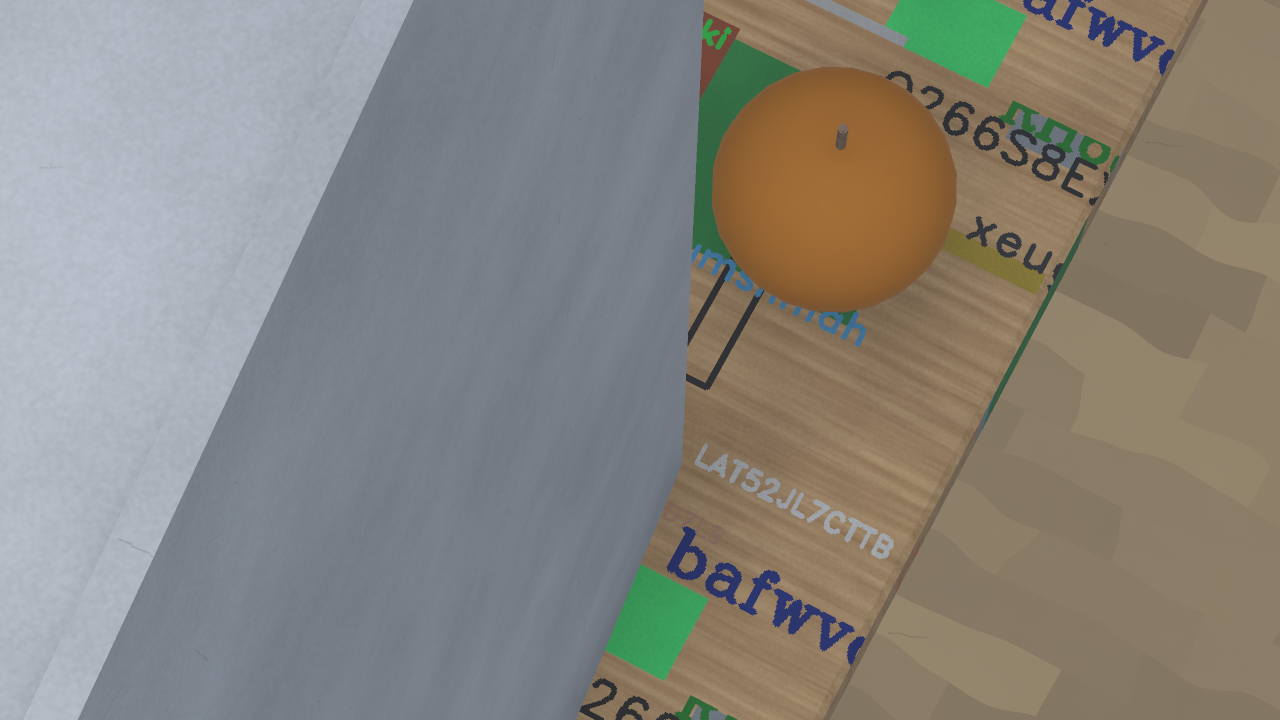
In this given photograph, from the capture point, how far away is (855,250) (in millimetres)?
809

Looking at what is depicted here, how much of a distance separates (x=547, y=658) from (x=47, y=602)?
0.372 m

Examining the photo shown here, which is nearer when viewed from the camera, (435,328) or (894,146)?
(435,328)

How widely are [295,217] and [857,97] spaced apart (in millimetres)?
464

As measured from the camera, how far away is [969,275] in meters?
0.858

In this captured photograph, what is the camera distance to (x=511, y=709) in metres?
0.688

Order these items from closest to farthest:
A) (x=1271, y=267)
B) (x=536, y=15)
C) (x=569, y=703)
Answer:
(x=536, y=15) → (x=569, y=703) → (x=1271, y=267)

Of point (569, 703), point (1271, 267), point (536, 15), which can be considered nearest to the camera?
point (536, 15)

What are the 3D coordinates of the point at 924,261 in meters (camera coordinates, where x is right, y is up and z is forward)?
(0.071, 0.025, 0.824)

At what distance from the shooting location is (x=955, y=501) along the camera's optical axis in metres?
1.520

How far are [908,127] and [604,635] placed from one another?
0.146 m

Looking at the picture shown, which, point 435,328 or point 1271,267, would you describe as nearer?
point 435,328

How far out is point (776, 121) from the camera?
0.815 meters

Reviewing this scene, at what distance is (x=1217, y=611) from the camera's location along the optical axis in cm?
150.3

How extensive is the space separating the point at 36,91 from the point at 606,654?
0.471m

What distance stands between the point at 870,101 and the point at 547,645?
0.596ft

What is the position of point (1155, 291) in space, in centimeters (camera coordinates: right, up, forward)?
(24.2, 3.2, 155.5)

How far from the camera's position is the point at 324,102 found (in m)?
0.367

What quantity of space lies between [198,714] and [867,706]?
43.54 inches

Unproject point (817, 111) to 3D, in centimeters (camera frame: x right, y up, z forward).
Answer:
(4.4, 6.1, 81.3)

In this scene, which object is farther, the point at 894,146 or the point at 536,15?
the point at 894,146

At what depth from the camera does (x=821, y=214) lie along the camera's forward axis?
80.7 centimetres

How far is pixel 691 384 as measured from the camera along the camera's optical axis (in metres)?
0.848
